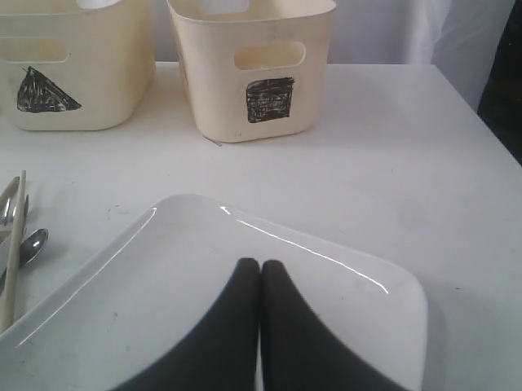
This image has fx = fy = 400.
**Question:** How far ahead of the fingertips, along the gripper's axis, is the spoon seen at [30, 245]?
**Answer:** 220 millimeters

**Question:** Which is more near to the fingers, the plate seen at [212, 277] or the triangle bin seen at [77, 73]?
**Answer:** the plate

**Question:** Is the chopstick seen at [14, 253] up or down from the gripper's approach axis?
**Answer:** down

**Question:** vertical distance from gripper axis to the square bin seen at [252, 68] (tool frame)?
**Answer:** up: 31 millimeters

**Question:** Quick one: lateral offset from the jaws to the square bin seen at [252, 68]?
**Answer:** left: 6 millimeters

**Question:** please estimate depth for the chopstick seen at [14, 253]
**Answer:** 352 millimeters

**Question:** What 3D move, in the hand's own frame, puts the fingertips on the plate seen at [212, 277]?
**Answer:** left: 39 millimeters; down: 121 millimeters; forward: 186 millimeters

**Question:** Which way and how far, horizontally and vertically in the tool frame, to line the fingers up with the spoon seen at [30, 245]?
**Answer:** left: 203 millimeters; down: 108 millimeters

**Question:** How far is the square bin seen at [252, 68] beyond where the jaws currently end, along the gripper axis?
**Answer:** 381 millimeters

